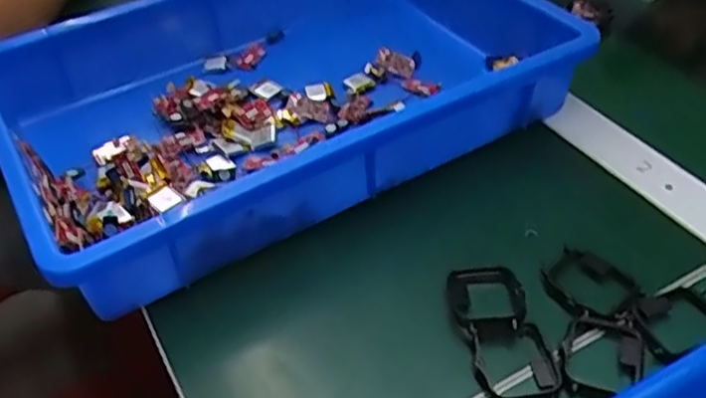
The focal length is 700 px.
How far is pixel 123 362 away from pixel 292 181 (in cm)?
117.2

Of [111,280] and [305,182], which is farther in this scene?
[305,182]

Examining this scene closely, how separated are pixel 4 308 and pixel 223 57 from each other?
37.89 inches

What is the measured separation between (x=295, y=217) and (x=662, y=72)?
1.206 m

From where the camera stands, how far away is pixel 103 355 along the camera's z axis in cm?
141.5

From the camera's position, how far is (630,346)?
0.342 m

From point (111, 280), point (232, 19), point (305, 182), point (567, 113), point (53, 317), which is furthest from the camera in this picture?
point (53, 317)

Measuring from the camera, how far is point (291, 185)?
1.249ft

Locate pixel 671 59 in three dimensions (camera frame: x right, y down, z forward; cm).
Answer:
(63.7, -27.9, 139.1)

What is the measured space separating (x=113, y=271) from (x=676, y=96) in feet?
4.482

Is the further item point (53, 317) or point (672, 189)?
point (53, 317)

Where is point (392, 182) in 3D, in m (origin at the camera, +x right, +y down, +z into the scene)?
(0.025, -0.010, 0.438)

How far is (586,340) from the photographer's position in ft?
1.167

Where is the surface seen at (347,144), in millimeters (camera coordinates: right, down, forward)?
(-3, -30, 384)

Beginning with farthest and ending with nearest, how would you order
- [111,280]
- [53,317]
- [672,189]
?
1. [53,317]
2. [672,189]
3. [111,280]

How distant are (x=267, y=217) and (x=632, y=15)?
131.8 centimetres

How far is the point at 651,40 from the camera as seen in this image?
1.416m

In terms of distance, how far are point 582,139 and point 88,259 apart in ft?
1.055

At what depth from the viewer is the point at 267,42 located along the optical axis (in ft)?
1.907

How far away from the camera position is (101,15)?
0.547 meters

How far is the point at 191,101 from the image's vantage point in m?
0.485

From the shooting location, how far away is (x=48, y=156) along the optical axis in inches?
25.85
